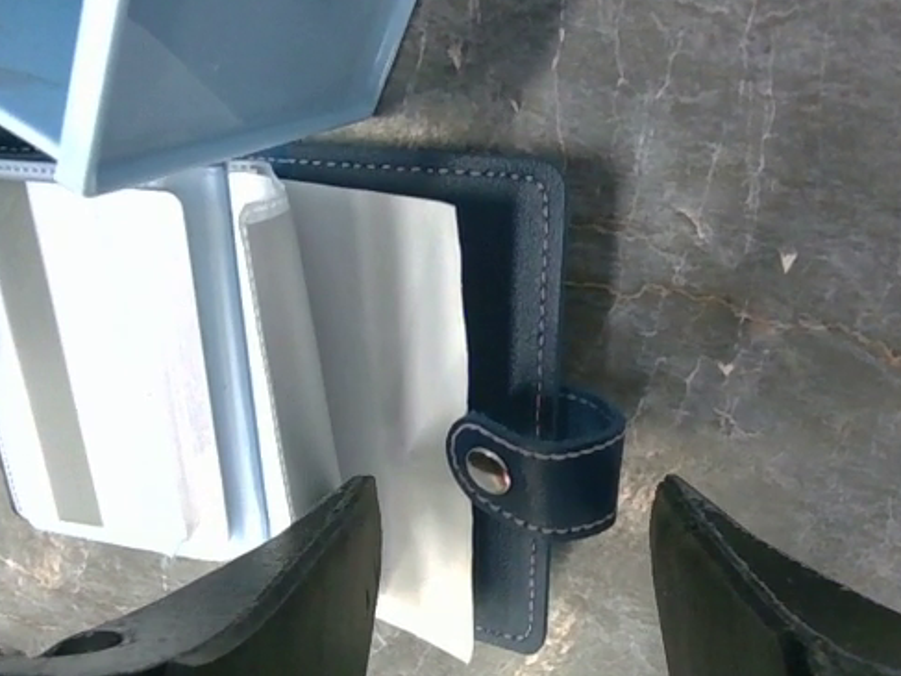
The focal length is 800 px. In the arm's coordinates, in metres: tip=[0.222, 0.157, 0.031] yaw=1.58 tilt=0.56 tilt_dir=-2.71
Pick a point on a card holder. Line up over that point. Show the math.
Card holder: pixel (535, 443)
Where the gripper would land: (514, 490)
Offset right in the image ≈ 0.006 m
Offset up in the image ≈ 0.013 m
Image right, in the arm's axes = (cos(yaw), sin(yaw)) = (cos(1.58), sin(1.58)) = (-0.009, 1.000)
Image up, in the arm's axes = (-sin(yaw), cos(yaw)) = (-1.000, -0.009)
Move = offset right * image right + offset up * image up = 0.006 * (-0.009, 1.000) + 0.013 * (-1.000, -0.009) = (-0.013, 0.006) m
Target = tip + move = (0.222, 0.157) + (-0.013, 0.006) = (0.209, 0.163) m
Distance to move = sqrt((-0.013)^2 + 0.006^2) = 0.014 m
Lined up to begin with (within 0.02 m)? 0.014 < 0.02, so yes
